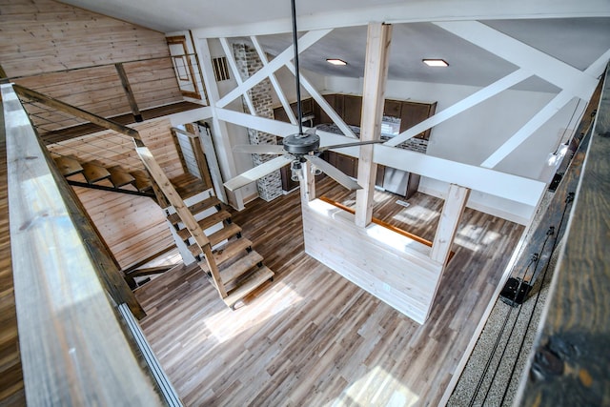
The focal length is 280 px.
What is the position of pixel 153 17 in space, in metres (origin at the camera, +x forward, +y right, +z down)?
(4.40, -2.39, -2.94)

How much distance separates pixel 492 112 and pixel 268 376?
5723 mm

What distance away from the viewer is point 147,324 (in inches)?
165

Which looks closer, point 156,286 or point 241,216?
point 156,286

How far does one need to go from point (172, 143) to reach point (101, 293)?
602 centimetres

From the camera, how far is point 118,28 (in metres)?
4.98

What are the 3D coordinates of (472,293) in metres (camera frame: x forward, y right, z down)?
(4.39, 2.64, 1.42)

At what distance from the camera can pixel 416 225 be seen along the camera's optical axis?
595cm

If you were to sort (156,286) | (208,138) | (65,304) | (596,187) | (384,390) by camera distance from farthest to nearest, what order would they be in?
(208,138), (156,286), (384,390), (596,187), (65,304)

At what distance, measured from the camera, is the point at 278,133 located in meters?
4.04

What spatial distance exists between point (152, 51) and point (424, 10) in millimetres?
5240

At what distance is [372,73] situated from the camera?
2666 millimetres

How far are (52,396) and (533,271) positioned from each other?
229cm

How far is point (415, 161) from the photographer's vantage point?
2887 millimetres

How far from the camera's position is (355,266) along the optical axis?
14.7ft

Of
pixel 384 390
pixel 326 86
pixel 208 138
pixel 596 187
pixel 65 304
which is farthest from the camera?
pixel 326 86

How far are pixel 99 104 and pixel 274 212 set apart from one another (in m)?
3.95

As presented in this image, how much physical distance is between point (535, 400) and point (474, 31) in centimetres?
269

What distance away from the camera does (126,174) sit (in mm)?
4543

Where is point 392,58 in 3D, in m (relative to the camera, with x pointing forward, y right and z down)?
(4.11, 1.29, -2.15)

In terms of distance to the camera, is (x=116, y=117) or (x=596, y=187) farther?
(x=116, y=117)

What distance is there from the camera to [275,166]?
7.22 ft
